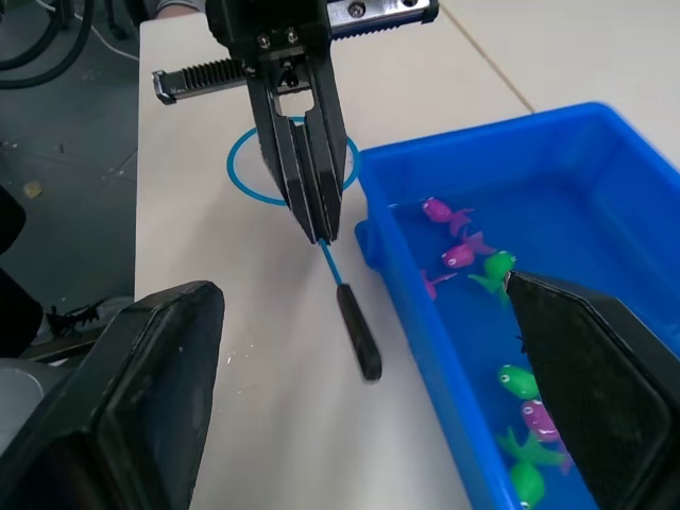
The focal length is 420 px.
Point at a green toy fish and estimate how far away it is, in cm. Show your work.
Position in the image: (496, 266)
Edge pixels: (487, 289), (512, 255)
Span in the image = √((512 − 487)² + (289 − 255)²) = 42 px
Physical span ≈ 2.9 cm
Depth = focal length × physical span ÷ span in the image = 420 × 2.9 ÷ 42 = 29.0 cm
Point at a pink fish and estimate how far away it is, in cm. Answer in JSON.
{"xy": [461, 255], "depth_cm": 29.0}
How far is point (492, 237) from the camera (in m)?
0.305
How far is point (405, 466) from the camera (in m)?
0.242
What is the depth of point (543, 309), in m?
0.083
